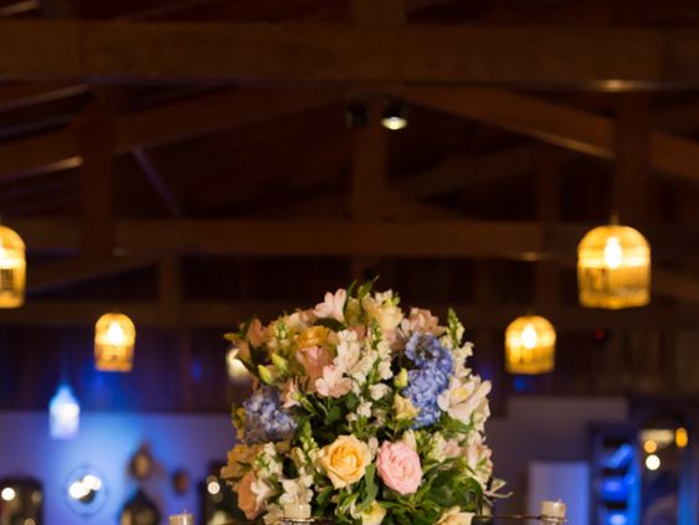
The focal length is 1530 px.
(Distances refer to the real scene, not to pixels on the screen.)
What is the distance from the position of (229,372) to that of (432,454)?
42.0ft

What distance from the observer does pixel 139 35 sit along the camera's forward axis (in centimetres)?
672

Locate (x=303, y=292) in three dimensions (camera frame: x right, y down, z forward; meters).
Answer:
(-0.47, 0.30, 15.67)

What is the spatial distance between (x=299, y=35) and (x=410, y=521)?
4.33 m

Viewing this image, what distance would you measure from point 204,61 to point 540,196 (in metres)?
7.67

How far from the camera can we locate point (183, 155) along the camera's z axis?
39.8ft

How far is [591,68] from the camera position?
6.91 metres

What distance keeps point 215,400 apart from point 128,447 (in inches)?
38.6

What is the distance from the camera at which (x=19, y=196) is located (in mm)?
12056

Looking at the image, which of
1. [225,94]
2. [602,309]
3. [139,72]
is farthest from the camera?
[602,309]

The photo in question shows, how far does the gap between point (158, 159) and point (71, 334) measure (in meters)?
4.39

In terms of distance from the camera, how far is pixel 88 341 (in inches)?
606

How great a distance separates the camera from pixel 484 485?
2836mm

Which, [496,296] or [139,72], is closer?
[139,72]

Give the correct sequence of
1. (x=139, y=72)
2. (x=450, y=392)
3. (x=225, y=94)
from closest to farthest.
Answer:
(x=450, y=392), (x=139, y=72), (x=225, y=94)

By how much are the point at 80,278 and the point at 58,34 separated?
600 cm

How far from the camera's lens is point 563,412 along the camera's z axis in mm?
15293

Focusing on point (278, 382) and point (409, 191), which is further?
point (409, 191)

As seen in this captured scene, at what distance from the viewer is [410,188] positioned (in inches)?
564

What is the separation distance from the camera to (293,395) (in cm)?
272

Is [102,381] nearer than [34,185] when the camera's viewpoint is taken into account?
No

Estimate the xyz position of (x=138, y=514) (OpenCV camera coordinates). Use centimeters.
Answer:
(-208, 249, 1512)

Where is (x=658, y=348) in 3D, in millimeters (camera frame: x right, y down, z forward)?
(3158, 875, 15643)
